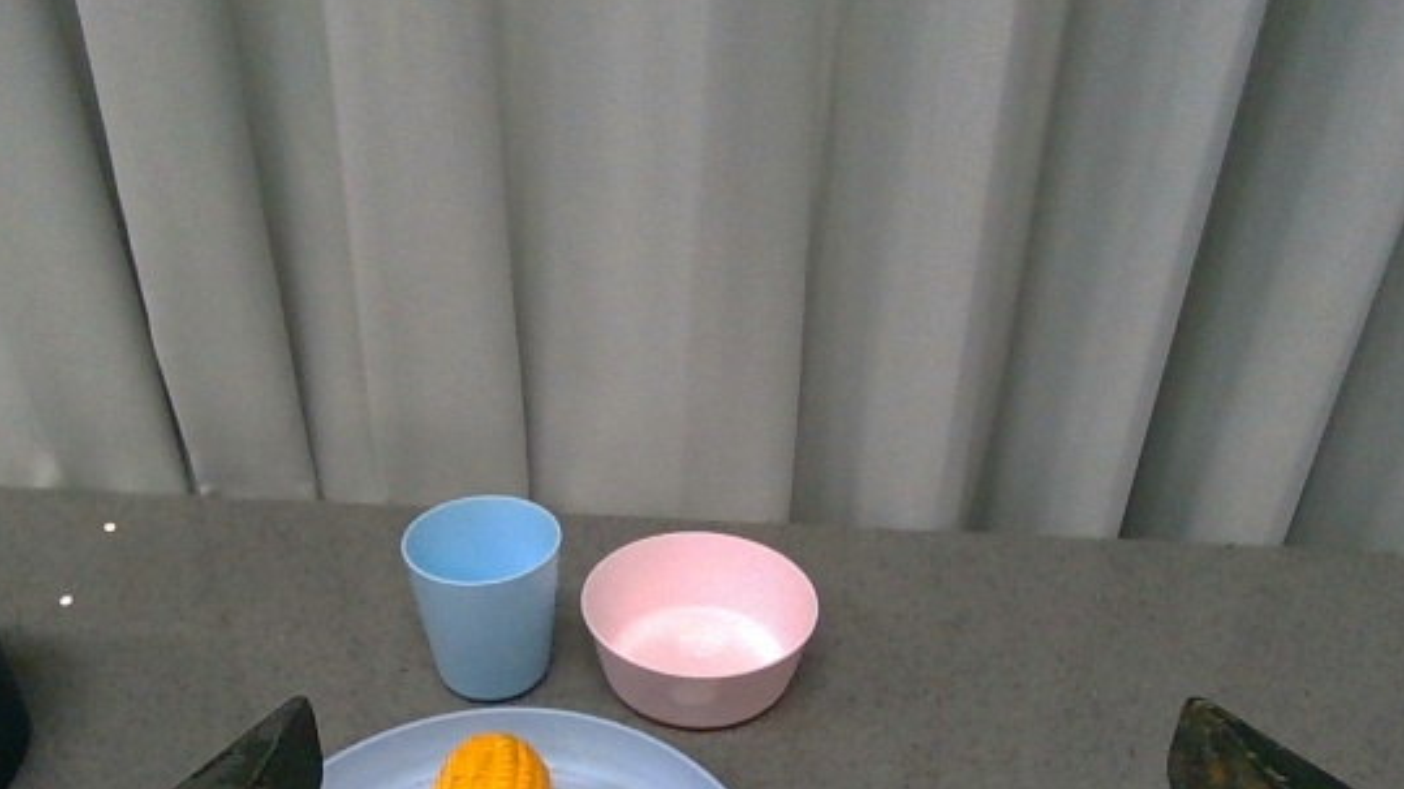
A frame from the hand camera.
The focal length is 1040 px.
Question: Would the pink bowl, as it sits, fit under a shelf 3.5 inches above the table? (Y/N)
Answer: Y.

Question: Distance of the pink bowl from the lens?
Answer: 22.2 inches.

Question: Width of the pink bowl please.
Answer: 4.4 inches.

